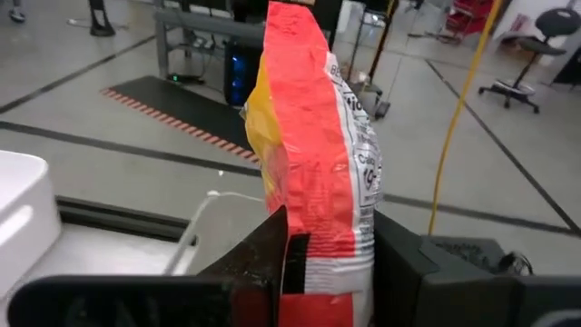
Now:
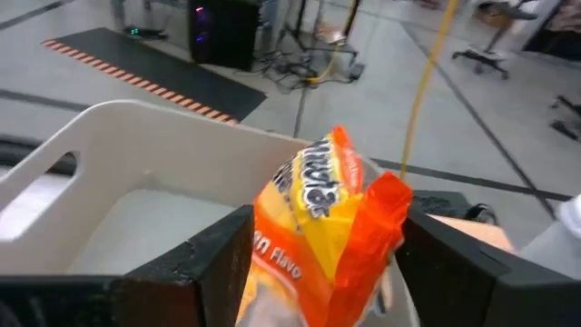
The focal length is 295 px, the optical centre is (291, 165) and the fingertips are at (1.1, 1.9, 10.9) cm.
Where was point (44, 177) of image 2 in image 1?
[156, 241]
